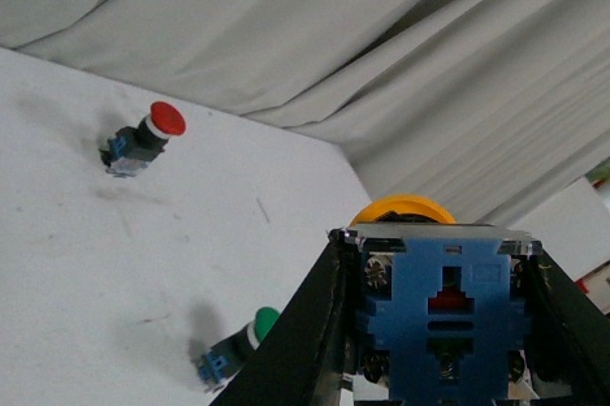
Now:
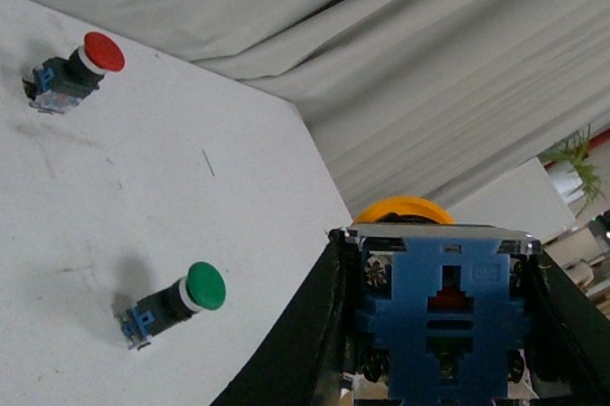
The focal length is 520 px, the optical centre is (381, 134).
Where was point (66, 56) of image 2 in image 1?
[135, 125]
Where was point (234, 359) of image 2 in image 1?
hidden
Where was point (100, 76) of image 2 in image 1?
[165, 140]
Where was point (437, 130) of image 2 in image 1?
[480, 159]
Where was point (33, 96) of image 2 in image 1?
[108, 163]
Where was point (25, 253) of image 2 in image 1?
[111, 307]
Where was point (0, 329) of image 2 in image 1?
[96, 378]
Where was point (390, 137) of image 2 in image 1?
[434, 170]
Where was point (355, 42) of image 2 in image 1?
[393, 83]
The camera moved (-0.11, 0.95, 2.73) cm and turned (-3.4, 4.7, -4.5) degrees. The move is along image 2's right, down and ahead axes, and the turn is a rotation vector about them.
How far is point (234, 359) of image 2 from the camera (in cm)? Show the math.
Same point in image 1: hidden, so can't triangulate
Depth ~ 47.6 cm
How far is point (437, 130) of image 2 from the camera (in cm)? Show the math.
Same point in image 1: (480, 159)
Lens distortion: small
Without the rotation = (480, 159) rotated by (3.4, -4.7, 4.5) degrees = (435, 134)
Shift in y = 134 - 130 = 4 px, too small to triangulate
Depth ~ 122.2 cm
